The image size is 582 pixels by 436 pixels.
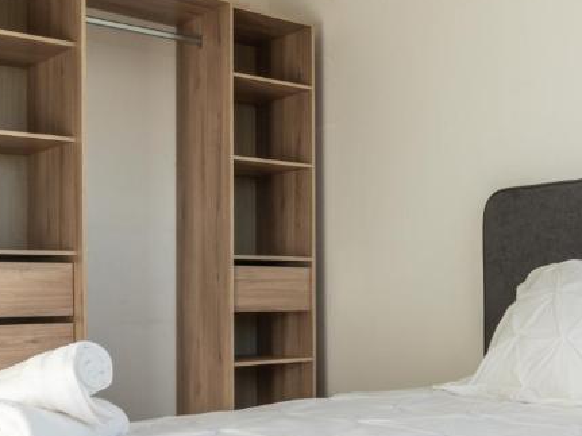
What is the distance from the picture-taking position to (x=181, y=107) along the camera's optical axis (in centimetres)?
434

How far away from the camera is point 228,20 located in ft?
13.1

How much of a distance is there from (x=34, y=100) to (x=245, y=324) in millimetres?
1380

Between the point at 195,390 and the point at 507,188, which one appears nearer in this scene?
the point at 507,188

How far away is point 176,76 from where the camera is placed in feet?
14.4

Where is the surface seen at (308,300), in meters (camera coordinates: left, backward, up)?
(-0.08, -4.17, -0.37)

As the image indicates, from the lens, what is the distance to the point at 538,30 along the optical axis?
334 centimetres

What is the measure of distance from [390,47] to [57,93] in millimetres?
1347

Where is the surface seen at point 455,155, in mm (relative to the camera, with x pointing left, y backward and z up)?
(-644, -3650, 242)

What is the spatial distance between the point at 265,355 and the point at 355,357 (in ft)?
1.60

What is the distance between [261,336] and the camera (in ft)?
14.7

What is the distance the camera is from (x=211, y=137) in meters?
4.07

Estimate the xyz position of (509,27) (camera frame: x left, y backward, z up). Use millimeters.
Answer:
(-805, -3448, 698)

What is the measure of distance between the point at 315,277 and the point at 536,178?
127cm

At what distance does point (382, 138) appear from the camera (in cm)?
400

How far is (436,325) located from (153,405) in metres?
1.40

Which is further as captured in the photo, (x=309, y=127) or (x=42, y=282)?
(x=309, y=127)

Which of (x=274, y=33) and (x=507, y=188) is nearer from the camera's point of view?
(x=507, y=188)

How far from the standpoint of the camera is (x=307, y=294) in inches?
164

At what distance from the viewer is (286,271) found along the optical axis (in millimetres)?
4132

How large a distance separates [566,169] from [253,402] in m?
1.92
